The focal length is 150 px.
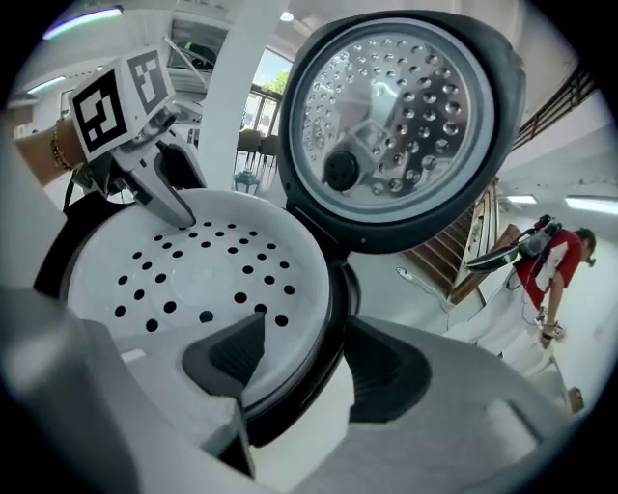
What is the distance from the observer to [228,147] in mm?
871

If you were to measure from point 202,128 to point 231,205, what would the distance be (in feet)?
3.752

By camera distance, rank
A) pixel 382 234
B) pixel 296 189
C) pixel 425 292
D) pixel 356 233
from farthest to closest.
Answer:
pixel 425 292 > pixel 296 189 > pixel 356 233 > pixel 382 234

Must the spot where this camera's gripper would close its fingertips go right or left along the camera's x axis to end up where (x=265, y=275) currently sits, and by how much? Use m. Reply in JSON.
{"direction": "left", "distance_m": 0.030}

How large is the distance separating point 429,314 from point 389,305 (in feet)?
1.833

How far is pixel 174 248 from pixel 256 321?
12.5cm

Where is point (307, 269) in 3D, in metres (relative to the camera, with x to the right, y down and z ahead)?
(0.002, 0.023, 0.127)

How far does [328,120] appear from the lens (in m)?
0.142

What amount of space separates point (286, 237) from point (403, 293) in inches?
63.35

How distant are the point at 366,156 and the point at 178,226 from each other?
232 mm

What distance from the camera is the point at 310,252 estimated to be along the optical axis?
0.422 feet

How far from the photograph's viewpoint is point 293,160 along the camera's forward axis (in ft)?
0.644

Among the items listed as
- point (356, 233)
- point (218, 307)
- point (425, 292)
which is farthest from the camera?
point (425, 292)

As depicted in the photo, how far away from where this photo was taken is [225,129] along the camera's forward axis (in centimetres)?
78.1

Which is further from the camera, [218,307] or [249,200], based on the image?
[249,200]

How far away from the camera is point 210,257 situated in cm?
13.0

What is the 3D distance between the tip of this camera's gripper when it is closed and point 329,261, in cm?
7.6

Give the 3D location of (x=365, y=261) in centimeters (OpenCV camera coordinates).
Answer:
(66.9, 20.9, 153.2)

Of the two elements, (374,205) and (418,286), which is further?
(418,286)

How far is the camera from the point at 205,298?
10.7 centimetres

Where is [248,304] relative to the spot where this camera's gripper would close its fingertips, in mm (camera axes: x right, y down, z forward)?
(-40, -1, 6)

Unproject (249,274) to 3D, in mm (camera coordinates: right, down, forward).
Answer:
(-51, 29, 129)

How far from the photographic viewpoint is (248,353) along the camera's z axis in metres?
0.068

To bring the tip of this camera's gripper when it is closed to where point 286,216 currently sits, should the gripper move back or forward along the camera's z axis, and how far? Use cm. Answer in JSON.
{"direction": "forward", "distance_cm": 4.2}

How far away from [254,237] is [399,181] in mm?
153

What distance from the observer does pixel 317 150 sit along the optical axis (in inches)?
6.64

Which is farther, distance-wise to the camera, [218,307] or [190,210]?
[190,210]
